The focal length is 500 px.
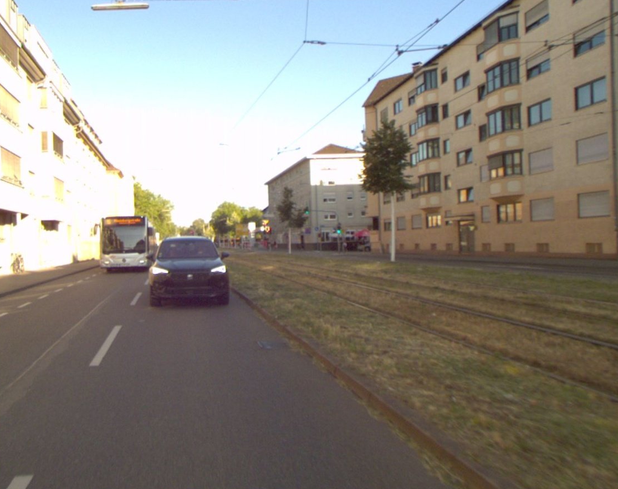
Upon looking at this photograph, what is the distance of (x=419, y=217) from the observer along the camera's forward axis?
158 feet

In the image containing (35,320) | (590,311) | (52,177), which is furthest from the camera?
(52,177)

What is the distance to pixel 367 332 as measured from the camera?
8.50 meters

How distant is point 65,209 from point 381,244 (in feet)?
113

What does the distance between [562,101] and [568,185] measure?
15.0 ft

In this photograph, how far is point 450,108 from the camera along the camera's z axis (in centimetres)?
4233

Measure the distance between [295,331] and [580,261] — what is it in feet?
80.3

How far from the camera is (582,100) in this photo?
101 feet

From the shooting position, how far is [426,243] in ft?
154

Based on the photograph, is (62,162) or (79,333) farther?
(62,162)

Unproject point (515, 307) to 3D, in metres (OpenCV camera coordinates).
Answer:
(3.97, 1.31, 11.92)

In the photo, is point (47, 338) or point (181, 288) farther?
point (181, 288)

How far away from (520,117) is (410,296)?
25.2 m

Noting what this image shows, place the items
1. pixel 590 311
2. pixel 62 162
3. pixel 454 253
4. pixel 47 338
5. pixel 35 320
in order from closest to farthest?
pixel 47 338, pixel 35 320, pixel 590 311, pixel 62 162, pixel 454 253

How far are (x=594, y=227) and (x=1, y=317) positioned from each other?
2828cm

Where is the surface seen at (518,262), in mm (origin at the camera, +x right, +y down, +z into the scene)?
(10519, 979, 31175)

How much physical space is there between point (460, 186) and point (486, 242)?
5096 mm

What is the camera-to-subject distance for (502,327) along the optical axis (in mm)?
9435

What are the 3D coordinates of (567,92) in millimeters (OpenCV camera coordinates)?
(12777, -8011, 31111)

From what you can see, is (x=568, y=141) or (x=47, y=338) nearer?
(x=47, y=338)

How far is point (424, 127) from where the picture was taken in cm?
4484

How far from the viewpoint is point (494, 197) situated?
119 ft

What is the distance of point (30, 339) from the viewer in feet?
25.8
